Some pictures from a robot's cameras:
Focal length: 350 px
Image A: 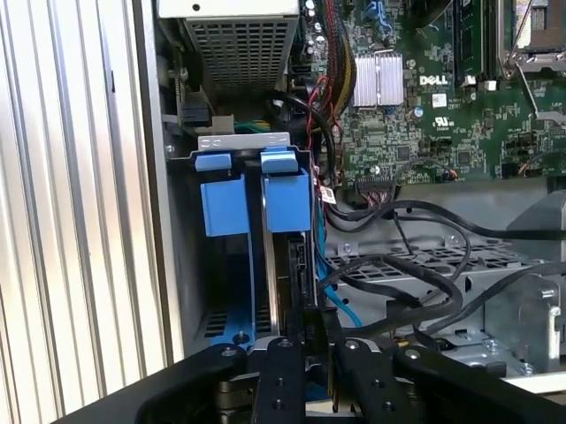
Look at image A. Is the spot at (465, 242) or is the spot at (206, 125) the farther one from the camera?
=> the spot at (465, 242)
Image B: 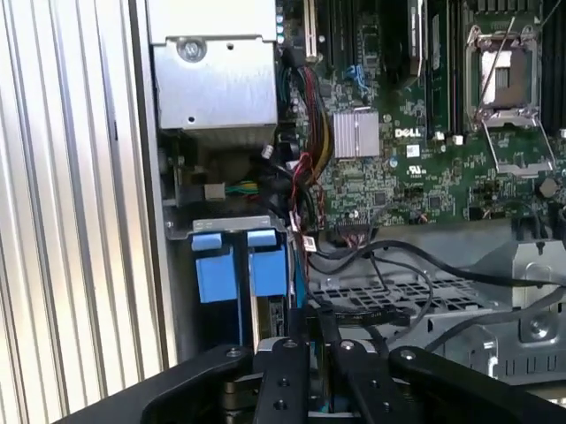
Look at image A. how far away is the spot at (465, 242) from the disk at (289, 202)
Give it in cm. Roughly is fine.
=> 24 centimeters
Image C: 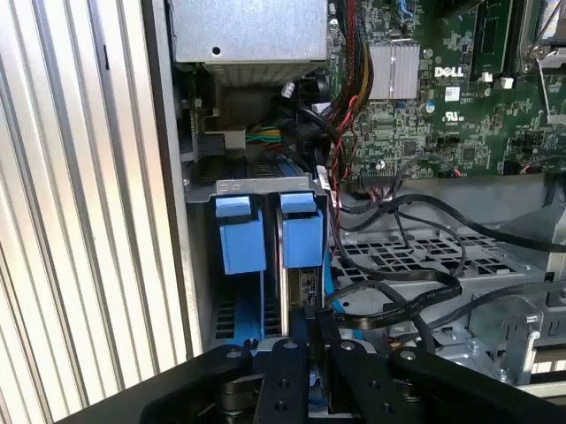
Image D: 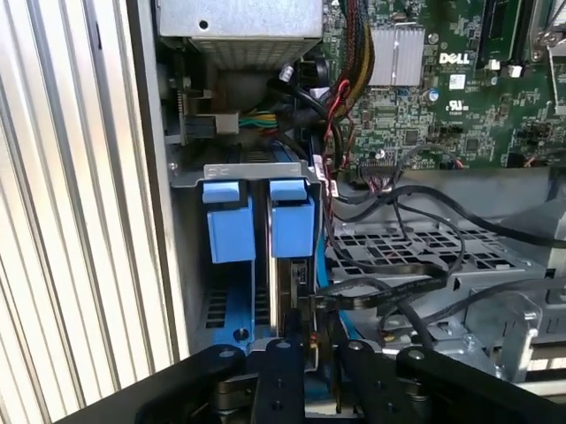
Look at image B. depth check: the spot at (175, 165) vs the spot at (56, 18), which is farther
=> the spot at (56, 18)
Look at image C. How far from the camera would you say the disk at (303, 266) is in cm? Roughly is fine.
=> 18 centimeters
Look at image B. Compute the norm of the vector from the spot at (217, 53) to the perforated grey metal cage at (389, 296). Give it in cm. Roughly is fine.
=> 26 centimeters
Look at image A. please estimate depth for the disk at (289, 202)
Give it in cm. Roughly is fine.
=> 17 centimeters
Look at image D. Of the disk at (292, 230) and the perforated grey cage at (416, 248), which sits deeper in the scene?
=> the perforated grey cage
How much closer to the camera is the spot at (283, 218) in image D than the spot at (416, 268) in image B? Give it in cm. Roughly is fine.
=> 21 centimeters
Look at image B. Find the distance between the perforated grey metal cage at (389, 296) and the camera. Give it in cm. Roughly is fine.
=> 33 centimeters
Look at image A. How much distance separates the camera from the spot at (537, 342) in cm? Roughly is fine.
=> 20 centimeters
